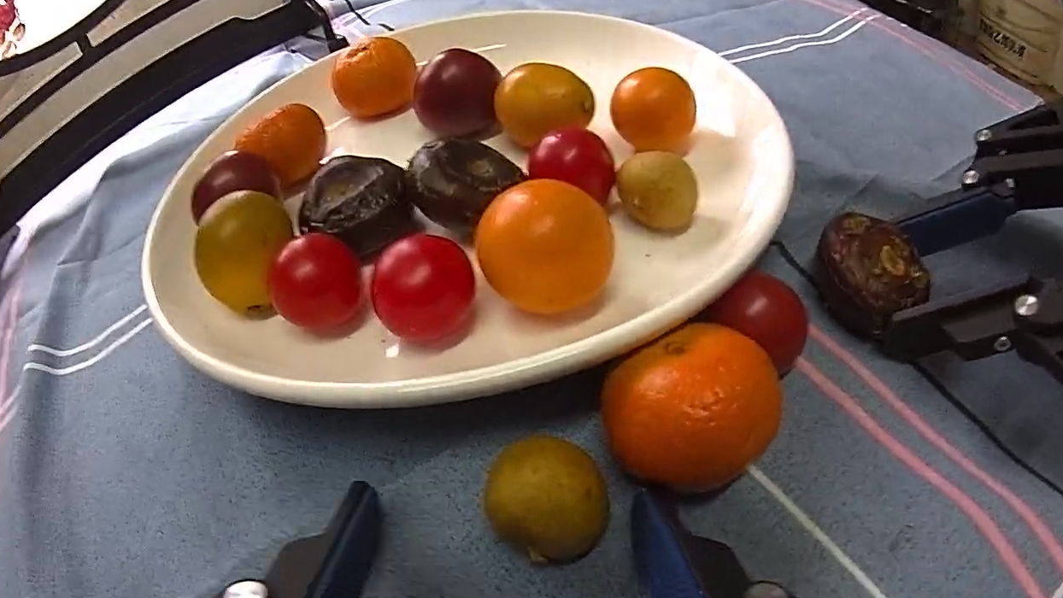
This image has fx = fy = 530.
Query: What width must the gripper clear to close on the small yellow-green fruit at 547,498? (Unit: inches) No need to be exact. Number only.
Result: 1
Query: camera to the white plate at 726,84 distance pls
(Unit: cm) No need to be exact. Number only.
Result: 19
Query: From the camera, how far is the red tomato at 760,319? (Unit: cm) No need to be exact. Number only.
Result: 12
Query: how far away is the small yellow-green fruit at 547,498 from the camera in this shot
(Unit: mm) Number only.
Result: 107
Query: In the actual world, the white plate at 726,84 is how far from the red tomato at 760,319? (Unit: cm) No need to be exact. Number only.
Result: 13
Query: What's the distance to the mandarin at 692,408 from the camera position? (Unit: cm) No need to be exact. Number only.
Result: 10
